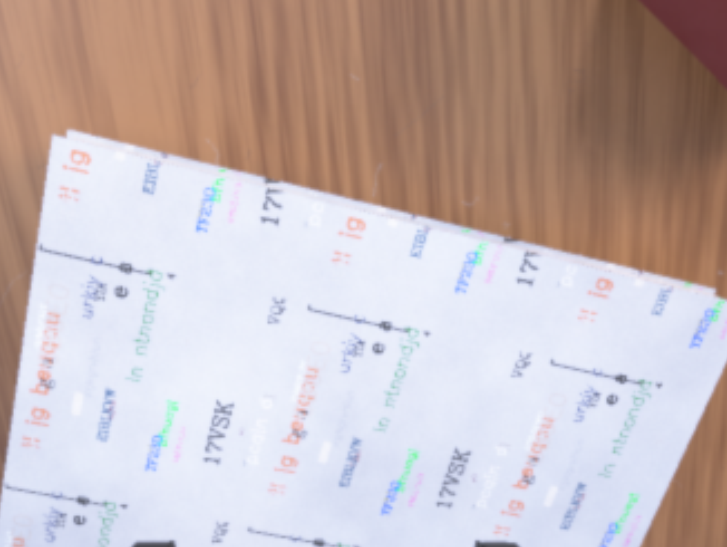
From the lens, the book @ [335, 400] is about 24.2cm away.
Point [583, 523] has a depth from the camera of 26.8cm.
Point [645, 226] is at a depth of 26.5cm.
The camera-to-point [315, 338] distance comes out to 23.5cm.
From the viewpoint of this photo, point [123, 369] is 22.8cm away.
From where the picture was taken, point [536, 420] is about 25.5cm away.
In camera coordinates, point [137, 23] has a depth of 22.5cm.
